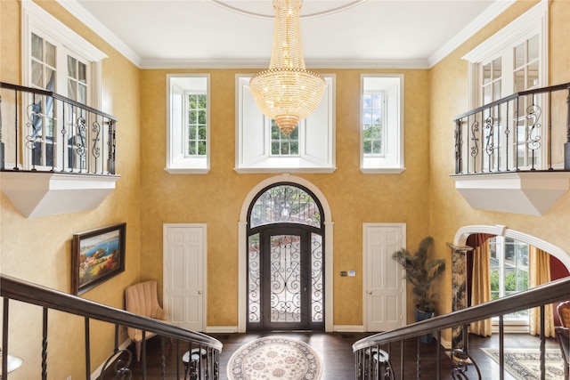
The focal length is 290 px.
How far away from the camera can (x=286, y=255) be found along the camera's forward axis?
6.84 m

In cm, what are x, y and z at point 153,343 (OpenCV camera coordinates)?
(-277, 325, 608)

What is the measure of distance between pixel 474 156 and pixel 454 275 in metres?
2.51

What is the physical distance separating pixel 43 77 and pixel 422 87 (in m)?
7.00

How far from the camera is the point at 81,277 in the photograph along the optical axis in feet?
15.1

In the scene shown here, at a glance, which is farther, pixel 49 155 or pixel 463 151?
pixel 463 151

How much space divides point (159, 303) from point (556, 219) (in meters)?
7.22

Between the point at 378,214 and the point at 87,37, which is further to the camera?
the point at 378,214

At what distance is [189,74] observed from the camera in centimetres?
650

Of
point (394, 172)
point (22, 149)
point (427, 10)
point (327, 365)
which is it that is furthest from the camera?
point (394, 172)

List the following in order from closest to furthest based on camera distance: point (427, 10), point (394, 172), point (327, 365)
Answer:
point (427, 10), point (327, 365), point (394, 172)

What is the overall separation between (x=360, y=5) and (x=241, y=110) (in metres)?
3.21

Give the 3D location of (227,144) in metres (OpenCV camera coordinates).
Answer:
(-1.31, -1.03, 6.55)

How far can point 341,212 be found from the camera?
21.7 feet

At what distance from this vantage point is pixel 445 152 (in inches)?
232

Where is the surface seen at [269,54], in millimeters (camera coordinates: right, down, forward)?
(-328, -2846, 6062)

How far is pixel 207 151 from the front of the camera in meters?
6.52

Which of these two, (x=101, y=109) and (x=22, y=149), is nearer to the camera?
(x=22, y=149)

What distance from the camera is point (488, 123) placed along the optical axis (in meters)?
3.94

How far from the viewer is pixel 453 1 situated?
4.43m

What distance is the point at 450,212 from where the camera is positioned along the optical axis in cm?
580

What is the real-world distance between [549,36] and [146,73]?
709 cm

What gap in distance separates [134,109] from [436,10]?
6.05 m
